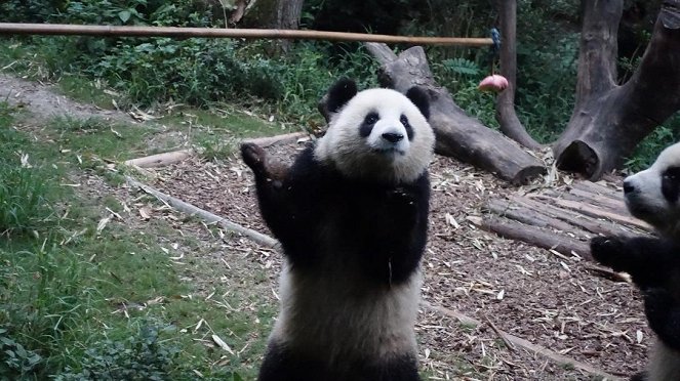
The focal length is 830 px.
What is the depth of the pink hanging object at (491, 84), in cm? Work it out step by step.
Edges: (480, 82), (509, 85)
Actual size ≈ 29.6 cm
Size in pixels = √((509 - 480)² + (85 - 82)²) = 29 px
Depth = focal length × actual size / size in pixels = 830 × 29.6 / 29 = 847.2 cm
